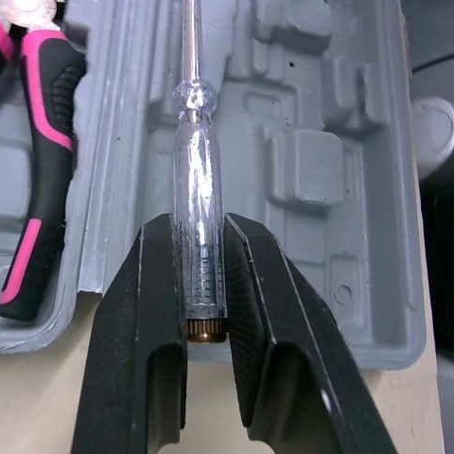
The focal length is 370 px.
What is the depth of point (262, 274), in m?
0.067
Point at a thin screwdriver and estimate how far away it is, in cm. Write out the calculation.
Position in the image: (199, 203)
Endpoints: (174, 171), (219, 170)
Size in pixels = sqrt((219 - 174)^2 + (171 - 170)^2) = 45 px
Real size ≈ 1.3 cm
Depth = focal length * real size / size in pixels = 370 * 1.3 / 45 = 10.7 cm
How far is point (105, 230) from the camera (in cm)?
11.0
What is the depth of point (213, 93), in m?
0.119
